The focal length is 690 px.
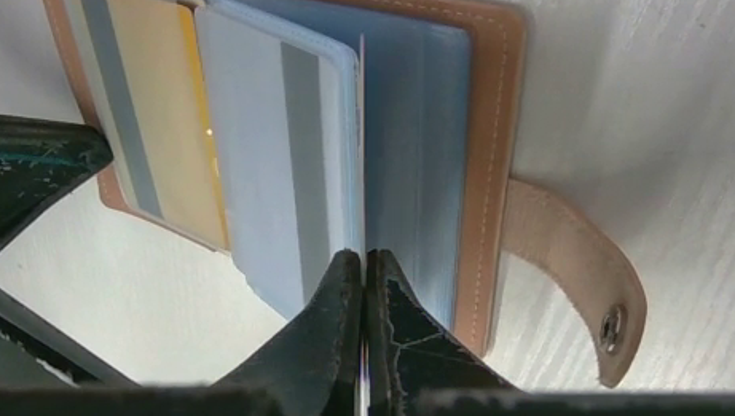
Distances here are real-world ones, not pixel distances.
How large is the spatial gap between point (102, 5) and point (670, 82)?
16.0cm

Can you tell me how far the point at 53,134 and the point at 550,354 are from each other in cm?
17.4

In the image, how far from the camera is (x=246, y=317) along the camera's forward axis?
0.262 meters

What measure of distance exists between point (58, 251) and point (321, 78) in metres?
0.219

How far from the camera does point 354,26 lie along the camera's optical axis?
0.161 meters

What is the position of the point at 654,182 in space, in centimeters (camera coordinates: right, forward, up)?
(6.2, 14.8, 0.6)

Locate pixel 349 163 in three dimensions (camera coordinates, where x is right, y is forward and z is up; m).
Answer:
(-0.004, 0.158, 0.010)

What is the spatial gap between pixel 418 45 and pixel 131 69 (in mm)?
102

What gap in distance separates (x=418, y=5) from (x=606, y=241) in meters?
0.069

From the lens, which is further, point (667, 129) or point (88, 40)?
point (88, 40)

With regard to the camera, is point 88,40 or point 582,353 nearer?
point 582,353

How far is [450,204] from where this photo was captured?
0.173 metres

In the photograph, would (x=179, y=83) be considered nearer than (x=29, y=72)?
Yes

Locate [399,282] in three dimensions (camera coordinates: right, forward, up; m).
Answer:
(0.006, 0.119, -0.013)

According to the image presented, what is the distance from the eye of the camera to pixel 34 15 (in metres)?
0.239

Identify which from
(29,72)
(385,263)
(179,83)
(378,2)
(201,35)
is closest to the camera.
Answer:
(385,263)

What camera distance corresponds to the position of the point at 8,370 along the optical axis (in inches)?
17.03

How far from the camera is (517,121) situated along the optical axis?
0.158 m

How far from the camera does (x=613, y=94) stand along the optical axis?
0.470ft

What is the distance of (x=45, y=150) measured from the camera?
0.231 metres

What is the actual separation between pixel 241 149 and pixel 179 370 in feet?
0.548

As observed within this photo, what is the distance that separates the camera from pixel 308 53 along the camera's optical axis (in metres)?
0.151

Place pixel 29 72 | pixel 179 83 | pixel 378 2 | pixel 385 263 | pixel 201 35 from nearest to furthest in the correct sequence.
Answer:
pixel 385 263 → pixel 378 2 → pixel 201 35 → pixel 179 83 → pixel 29 72
